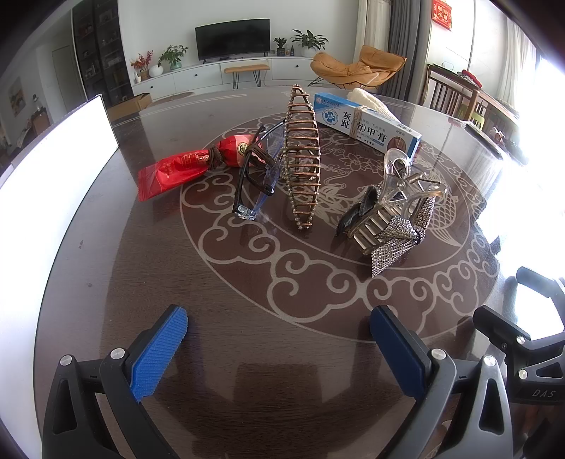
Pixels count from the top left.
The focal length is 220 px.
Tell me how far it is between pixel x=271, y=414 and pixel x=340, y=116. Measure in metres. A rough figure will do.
0.29

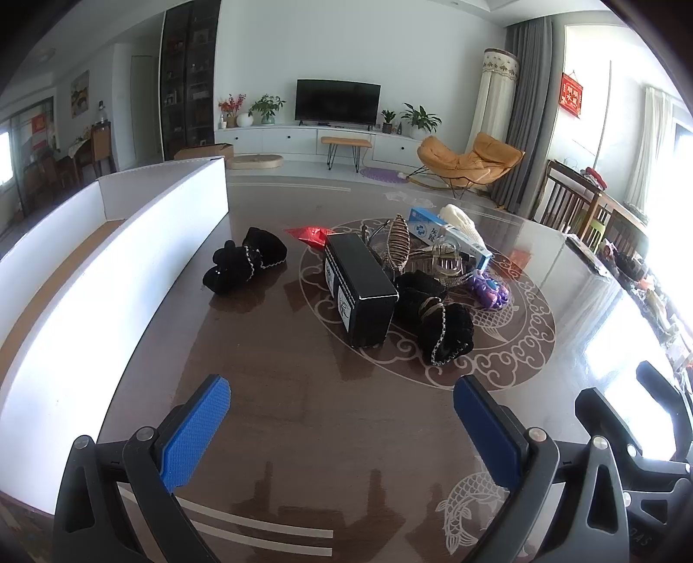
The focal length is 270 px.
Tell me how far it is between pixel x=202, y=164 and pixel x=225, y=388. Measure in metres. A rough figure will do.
0.38

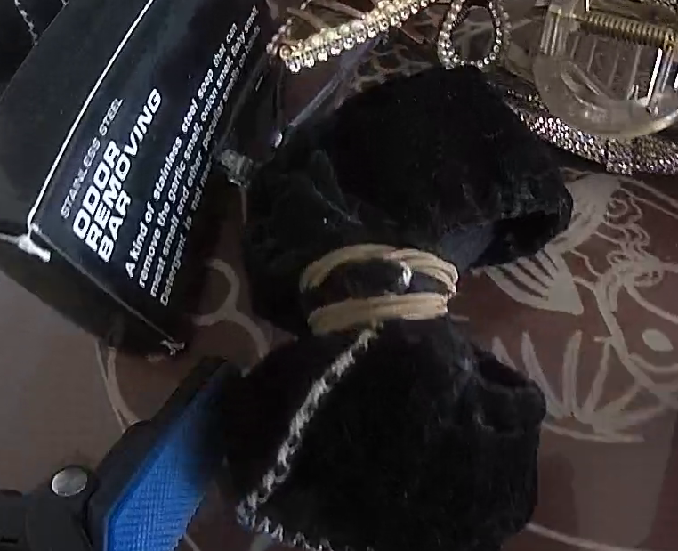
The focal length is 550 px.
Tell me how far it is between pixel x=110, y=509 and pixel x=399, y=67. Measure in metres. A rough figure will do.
0.14

